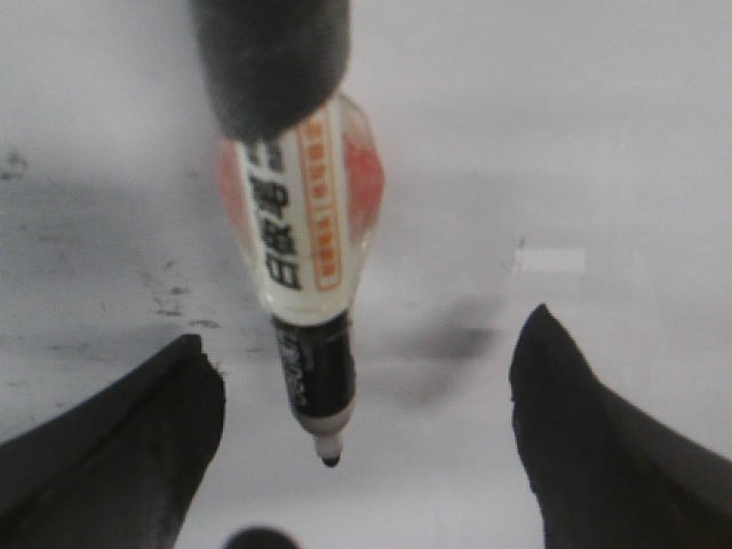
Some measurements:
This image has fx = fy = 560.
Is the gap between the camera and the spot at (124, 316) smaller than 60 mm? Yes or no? No.
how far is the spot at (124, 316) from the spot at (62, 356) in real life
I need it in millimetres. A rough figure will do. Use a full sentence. The distance separating the spot at (62, 356) and the spot at (124, 316) is roughly 23 mm.
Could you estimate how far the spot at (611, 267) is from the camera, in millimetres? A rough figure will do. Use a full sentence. The estimated depth of the spot at (611, 267) from the camera is 126 mm.
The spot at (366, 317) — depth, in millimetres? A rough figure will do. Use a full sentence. The camera is separated from the spot at (366, 317) by 134 mm.
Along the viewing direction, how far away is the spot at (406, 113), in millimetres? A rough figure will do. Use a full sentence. The photo places the spot at (406, 113) at a depth of 102 mm.
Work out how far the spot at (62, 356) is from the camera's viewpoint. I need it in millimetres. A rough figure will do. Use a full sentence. Looking through the camera, the spot at (62, 356) is about 139 mm away.
